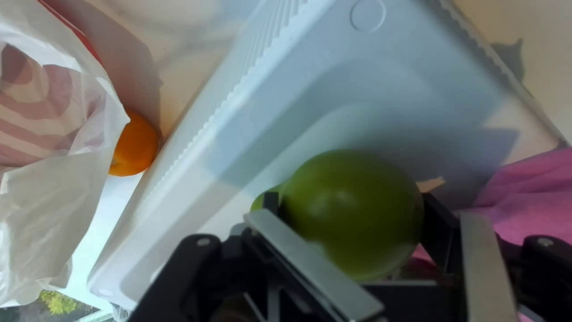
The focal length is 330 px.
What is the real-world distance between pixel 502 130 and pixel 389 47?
0.07 m

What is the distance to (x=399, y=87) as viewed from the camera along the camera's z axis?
0.498 feet

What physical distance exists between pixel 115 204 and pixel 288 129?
0.37 metres

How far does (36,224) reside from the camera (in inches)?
8.31

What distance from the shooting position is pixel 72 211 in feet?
0.72

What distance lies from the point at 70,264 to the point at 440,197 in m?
0.26

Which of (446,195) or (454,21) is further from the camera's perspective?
(446,195)

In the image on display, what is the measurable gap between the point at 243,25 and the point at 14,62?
0.805ft

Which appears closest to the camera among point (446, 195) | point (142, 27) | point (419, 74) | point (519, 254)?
point (519, 254)

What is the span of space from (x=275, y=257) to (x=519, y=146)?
5.66 inches

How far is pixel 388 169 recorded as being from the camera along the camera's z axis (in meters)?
0.15

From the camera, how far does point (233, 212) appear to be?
0.745ft

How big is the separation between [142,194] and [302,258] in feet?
0.69

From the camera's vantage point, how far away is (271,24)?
17.6cm

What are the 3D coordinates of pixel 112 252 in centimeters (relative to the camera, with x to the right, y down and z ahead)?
(-14.3, 7.3, 27.0)

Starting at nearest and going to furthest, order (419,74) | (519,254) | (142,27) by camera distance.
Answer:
(519,254) < (419,74) < (142,27)

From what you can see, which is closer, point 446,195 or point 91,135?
point 446,195

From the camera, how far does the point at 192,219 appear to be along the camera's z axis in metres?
0.23

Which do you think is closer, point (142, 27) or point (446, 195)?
point (446, 195)

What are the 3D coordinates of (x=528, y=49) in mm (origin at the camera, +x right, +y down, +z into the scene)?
(213, -100, 290)

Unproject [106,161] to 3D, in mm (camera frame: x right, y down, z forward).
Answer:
(-132, -1, 238)

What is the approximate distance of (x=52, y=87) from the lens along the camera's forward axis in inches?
13.83

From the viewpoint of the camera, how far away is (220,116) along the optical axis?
0.17 metres
